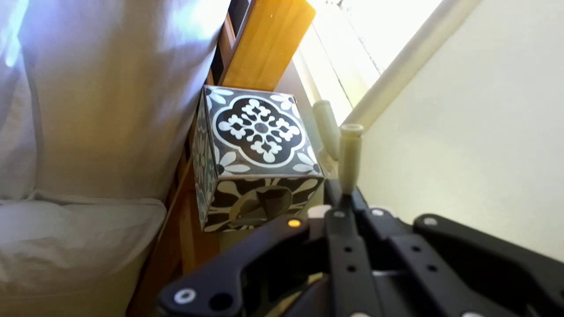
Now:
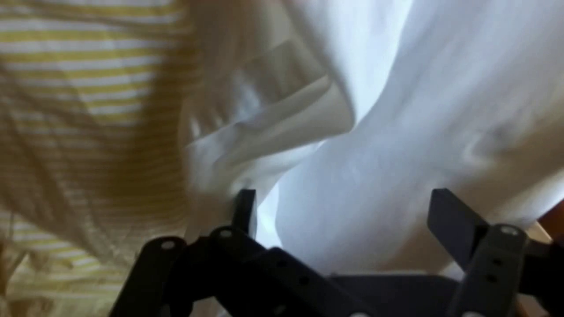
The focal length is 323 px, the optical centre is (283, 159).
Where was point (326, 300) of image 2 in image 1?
on the gripper
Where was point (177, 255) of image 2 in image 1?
on the gripper
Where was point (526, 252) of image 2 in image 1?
on the gripper
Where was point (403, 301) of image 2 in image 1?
on the gripper
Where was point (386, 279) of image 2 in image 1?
on the gripper
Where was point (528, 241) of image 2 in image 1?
on the gripper
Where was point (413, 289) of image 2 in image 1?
on the gripper
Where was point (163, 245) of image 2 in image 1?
on the gripper
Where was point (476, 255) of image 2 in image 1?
on the gripper
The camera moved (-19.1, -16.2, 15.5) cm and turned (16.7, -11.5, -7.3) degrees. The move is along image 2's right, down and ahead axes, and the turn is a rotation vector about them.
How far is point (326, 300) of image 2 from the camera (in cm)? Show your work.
Match in image 1: it moves with the camera, so can't triangulate
Depth by eye ~ 7.6 cm
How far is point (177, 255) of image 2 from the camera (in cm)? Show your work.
Match in image 1: it moves with the camera, so can't triangulate
Depth by eye ~ 10.3 cm
